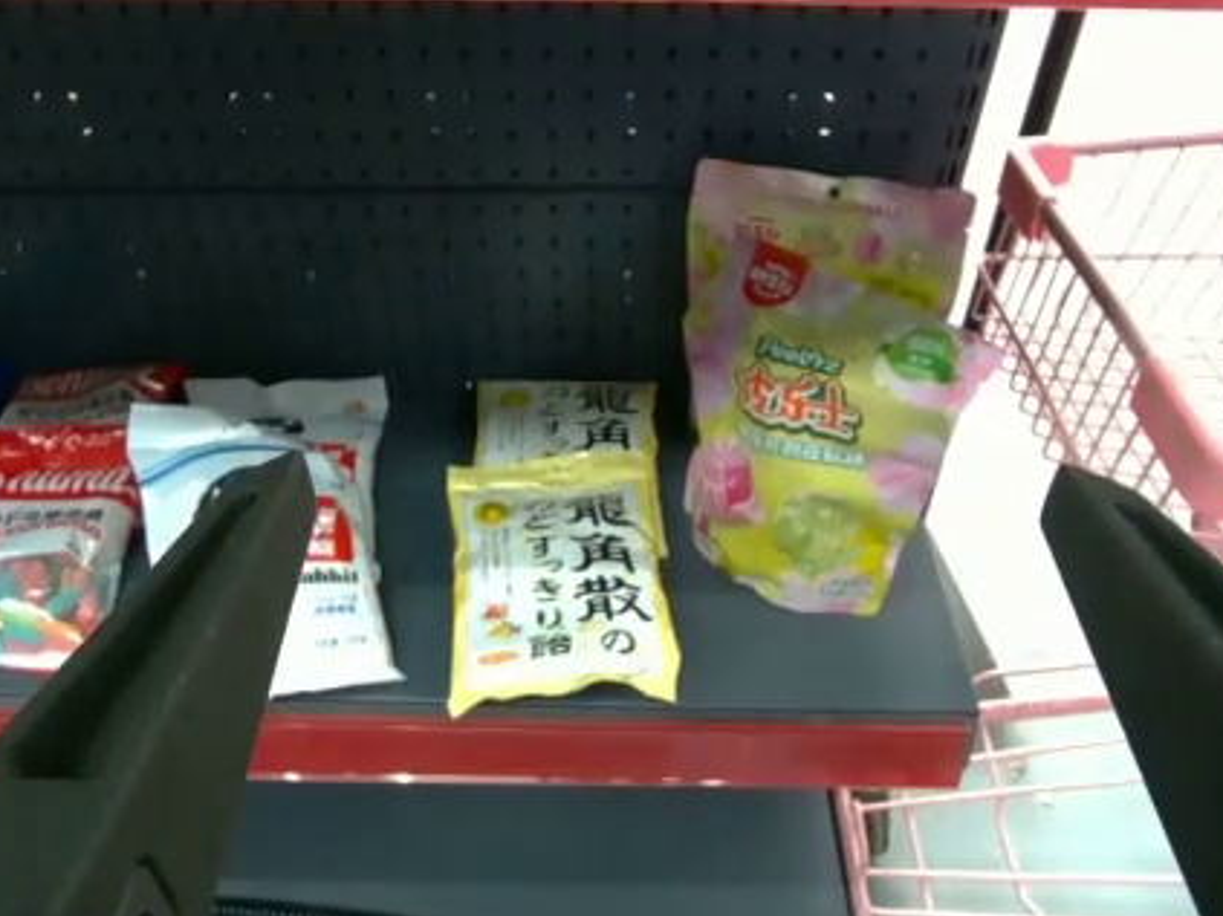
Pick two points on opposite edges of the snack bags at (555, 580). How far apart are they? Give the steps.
Actual span ≈ 11.6 cm
Opposite edges: (458, 587), (657, 574)
Apparent span = √((657 - 458)² + (587 - 574)²) = 199 px
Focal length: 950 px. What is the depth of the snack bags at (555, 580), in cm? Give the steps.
Depth = focal length × actual span / apparent span = 950 × 11.6 / 199 = 55.4 cm
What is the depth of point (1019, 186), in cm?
52.9
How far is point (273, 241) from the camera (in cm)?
62.9
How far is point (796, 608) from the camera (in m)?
0.573
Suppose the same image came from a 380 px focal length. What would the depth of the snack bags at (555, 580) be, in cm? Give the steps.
Depth = focal length × actual span / apparent span = 380 × 11.6 / 199 = 22.2 cm
